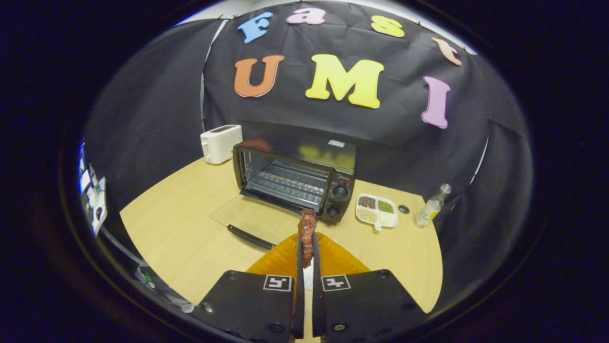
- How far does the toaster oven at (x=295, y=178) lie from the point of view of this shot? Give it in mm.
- 552 millimeters
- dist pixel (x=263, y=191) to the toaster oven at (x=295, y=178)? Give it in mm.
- 129 millimeters
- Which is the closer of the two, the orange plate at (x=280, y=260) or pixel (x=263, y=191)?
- the orange plate at (x=280, y=260)
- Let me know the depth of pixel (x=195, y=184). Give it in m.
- 0.506 meters
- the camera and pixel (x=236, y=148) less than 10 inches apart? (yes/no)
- no
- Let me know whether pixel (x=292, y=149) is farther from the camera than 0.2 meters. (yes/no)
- yes
